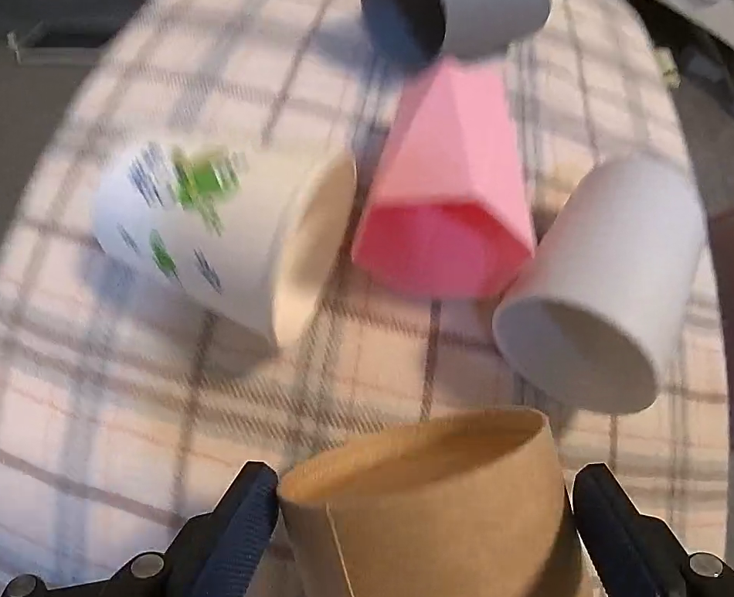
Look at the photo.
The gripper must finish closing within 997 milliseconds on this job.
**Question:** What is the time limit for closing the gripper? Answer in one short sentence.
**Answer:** The gripper must close within 997 milliseconds.

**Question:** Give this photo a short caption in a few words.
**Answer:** Robot gripper among assorted cups

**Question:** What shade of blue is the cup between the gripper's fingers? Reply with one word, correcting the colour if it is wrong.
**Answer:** Brown

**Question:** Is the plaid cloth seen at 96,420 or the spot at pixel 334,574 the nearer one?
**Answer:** It looks like the spot at pixel 334,574 is nearer.

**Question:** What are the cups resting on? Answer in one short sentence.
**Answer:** The cups are resting on a plaid cloth.

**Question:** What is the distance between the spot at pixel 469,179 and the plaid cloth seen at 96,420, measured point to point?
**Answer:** I'd say 16 cm.

